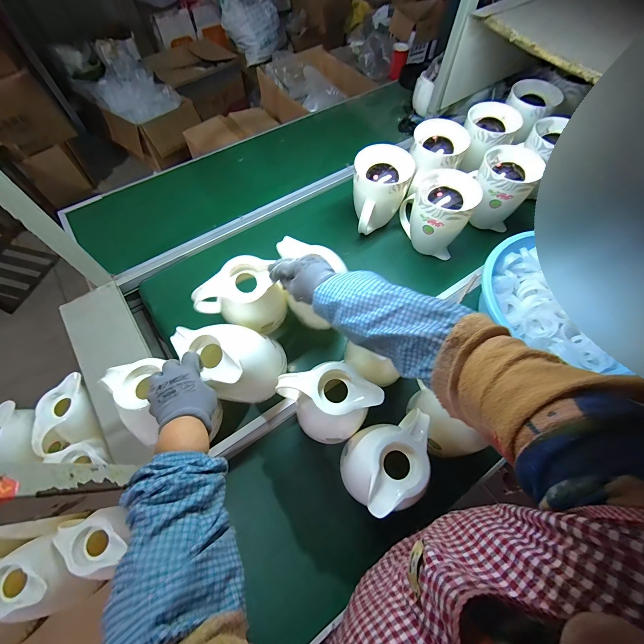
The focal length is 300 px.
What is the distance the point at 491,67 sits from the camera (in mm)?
1050

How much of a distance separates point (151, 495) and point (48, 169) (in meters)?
2.451

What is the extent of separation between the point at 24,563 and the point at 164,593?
0.565 meters

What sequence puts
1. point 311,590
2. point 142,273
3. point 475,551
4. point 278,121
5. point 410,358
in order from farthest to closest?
point 278,121
point 142,273
point 311,590
point 410,358
point 475,551

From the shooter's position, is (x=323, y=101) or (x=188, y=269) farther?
(x=323, y=101)

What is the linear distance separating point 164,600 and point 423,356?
0.336 meters

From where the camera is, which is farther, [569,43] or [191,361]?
[569,43]

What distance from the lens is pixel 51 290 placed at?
1.758 m

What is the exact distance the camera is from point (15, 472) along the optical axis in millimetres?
227

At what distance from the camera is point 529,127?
2.949ft

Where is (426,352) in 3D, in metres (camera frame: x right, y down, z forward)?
(0.126, 0.037, 0.361)

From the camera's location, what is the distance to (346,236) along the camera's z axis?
2.890ft

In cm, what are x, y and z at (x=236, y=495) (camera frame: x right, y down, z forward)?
(-17.0, 34.5, 60.0)

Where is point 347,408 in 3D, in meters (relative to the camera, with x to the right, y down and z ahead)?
(0.041, 0.141, 0.493)

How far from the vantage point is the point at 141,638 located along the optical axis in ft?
0.747

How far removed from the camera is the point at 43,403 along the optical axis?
70.1cm

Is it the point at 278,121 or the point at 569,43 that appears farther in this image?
the point at 278,121

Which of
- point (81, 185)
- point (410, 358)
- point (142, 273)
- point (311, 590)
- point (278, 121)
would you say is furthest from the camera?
point (81, 185)

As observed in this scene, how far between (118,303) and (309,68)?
1734 mm

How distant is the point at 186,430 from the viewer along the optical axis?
0.384 m

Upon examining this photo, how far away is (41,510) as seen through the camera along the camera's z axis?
0.864ft

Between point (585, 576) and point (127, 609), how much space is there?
33.8 cm

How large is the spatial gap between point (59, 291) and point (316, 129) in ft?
5.574
